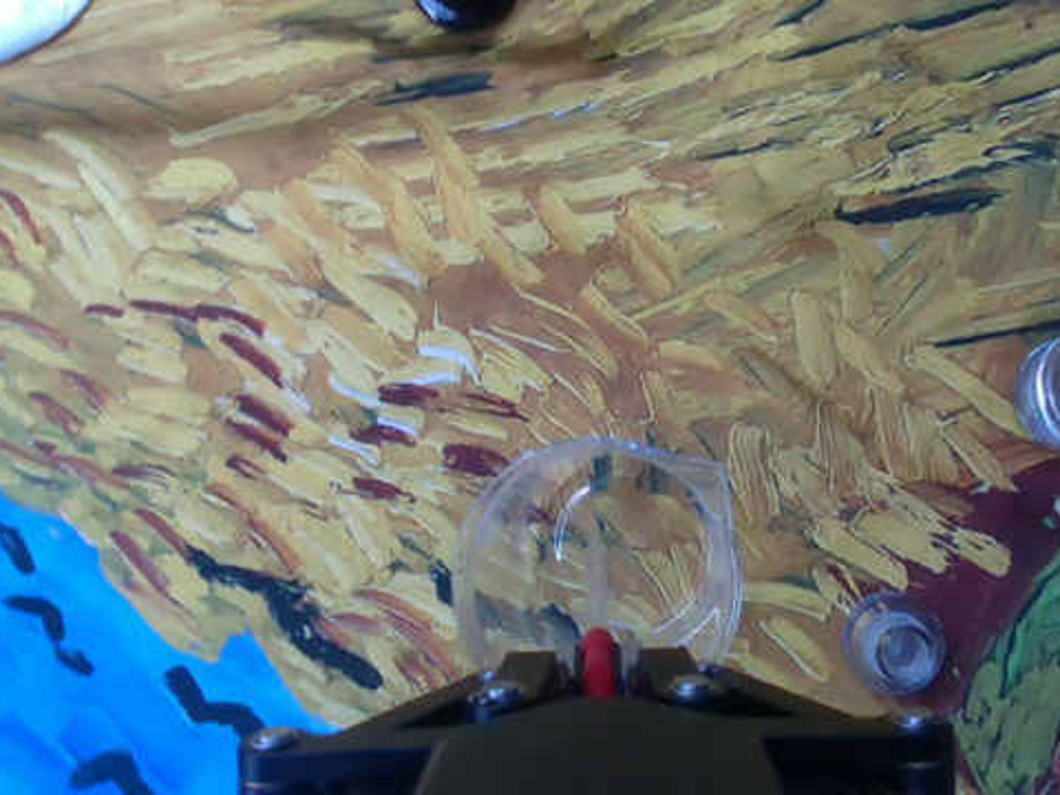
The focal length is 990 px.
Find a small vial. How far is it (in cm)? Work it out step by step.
Position in the image: (895, 641)
Endpoints: (894, 592), (894, 694)
Apparent size = 694 - 592 = 102 px
Physical size ~ 3.8 cm
Distance = focal length * physical size / apparent size = 990 * 3.8 / 102 = 36.9 cm
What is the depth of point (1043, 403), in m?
0.355
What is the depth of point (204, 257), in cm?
42.3
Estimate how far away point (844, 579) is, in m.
0.389
